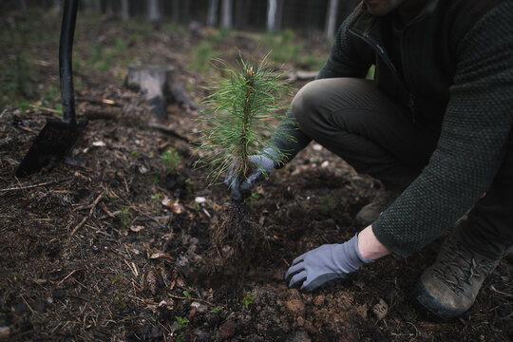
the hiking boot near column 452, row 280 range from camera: 92.9cm
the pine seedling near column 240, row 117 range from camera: 88.6cm
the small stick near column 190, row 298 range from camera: 90.7cm
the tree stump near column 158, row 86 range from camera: 172.9cm
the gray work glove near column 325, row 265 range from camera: 89.0cm
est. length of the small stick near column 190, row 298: 11.7cm
